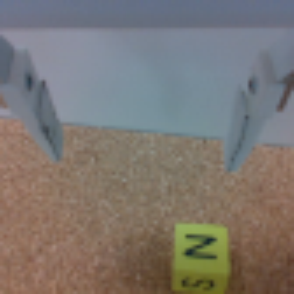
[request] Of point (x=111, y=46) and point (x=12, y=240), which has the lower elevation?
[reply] Point (x=12, y=240)
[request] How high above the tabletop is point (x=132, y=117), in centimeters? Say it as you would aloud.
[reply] Zero centimetres
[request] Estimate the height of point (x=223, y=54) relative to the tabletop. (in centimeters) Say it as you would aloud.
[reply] Five centimetres
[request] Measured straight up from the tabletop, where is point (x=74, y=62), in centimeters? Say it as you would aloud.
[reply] Four centimetres
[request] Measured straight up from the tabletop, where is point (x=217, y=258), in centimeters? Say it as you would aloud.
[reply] Three centimetres
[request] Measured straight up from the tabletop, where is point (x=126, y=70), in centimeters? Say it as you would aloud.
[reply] Four centimetres
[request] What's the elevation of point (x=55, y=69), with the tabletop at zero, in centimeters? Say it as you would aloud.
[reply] Three centimetres
